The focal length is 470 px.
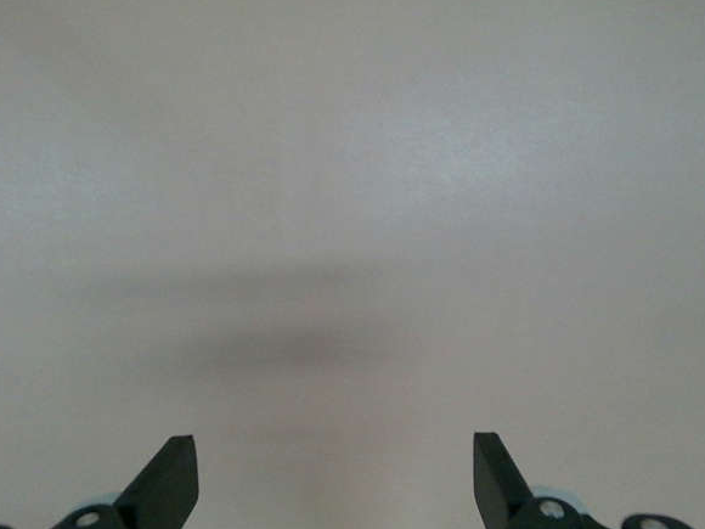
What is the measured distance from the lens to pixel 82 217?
0.602 metres

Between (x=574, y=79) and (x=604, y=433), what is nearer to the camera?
(x=574, y=79)

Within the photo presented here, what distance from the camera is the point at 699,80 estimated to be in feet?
1.724

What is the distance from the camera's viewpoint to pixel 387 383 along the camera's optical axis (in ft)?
1.975

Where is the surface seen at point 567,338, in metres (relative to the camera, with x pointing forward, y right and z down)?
(0.578, 0.269, 0.093)

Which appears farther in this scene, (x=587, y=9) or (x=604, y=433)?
(x=604, y=433)

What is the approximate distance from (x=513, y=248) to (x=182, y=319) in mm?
427

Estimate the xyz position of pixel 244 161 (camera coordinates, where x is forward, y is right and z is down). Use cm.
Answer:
(57.8, -13.1, -12.6)

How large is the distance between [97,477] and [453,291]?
54.8 cm

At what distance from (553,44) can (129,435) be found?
0.728 m

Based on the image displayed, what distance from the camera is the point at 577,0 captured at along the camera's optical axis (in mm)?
524

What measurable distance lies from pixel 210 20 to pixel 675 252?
2.033ft

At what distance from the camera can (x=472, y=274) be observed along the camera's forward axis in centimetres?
57.6

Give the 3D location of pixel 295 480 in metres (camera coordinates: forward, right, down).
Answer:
(0.629, -0.076, 0.291)

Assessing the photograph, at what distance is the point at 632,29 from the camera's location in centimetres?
52.4

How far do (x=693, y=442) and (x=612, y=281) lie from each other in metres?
0.241

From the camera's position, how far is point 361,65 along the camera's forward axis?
0.552 m

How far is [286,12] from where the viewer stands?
0.549m

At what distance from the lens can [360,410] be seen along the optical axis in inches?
23.99

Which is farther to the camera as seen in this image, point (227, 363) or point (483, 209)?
point (227, 363)

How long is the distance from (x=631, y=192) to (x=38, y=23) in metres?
0.736
